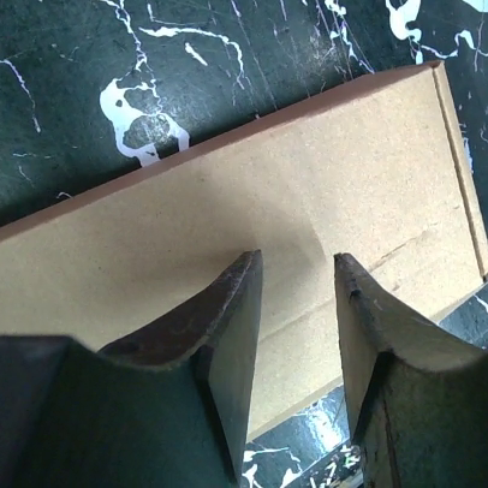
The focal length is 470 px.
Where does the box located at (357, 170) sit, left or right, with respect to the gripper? Right.
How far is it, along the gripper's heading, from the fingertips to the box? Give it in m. 0.03 metres.
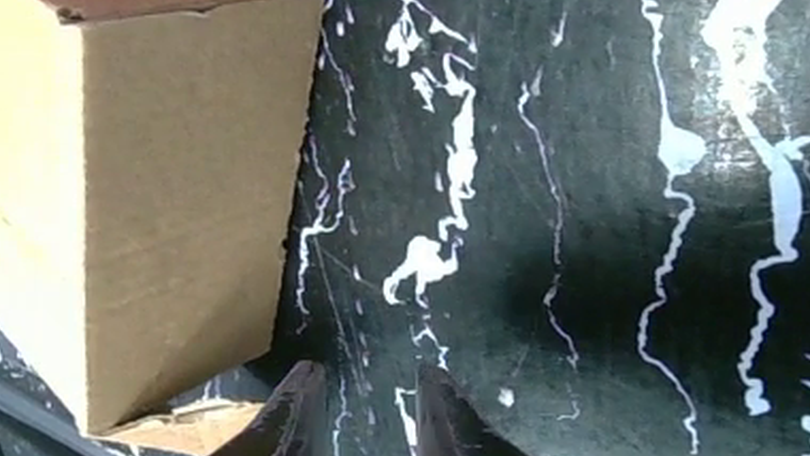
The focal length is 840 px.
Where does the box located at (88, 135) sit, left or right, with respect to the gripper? Left.
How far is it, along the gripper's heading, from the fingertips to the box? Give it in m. 0.02 metres.
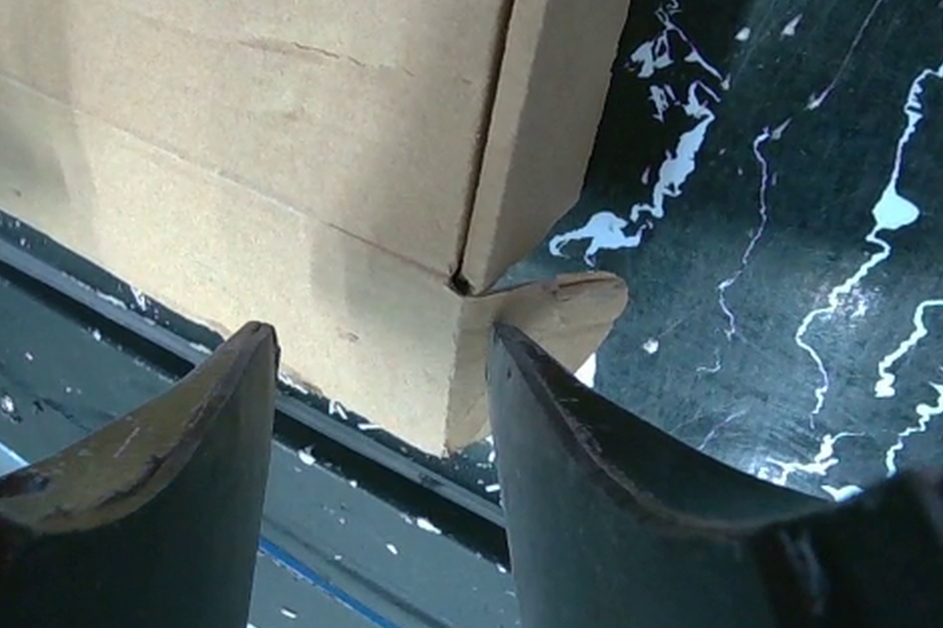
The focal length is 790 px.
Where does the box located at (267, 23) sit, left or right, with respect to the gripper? Left.
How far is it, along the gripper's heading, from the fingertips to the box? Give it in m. 0.04 metres.
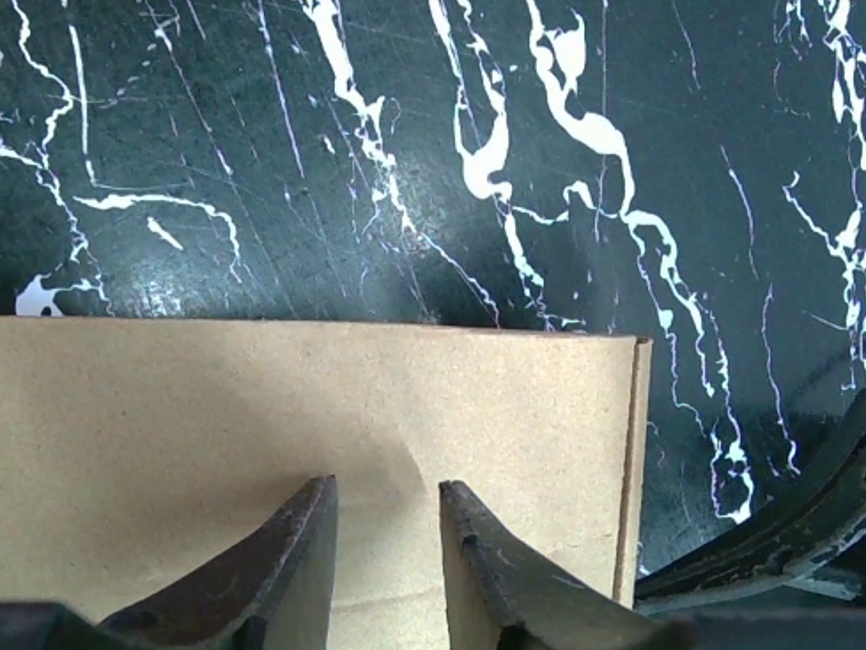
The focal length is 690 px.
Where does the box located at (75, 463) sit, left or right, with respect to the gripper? Left.
